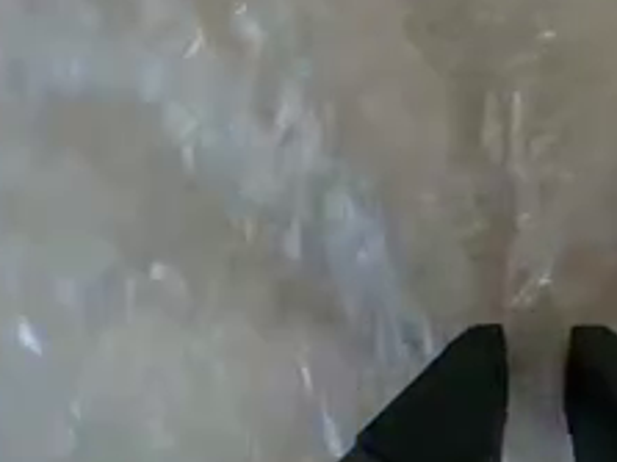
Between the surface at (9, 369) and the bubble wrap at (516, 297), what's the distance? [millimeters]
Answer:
roughly 74 mm
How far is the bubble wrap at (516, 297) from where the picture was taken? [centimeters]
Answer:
roughly 11.8 cm
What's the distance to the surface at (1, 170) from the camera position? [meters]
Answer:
roughly 0.135 m
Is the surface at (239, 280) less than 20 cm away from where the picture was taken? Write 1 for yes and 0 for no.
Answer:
1
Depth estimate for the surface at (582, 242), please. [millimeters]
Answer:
roughly 115 mm
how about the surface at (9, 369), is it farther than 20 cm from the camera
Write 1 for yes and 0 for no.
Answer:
0
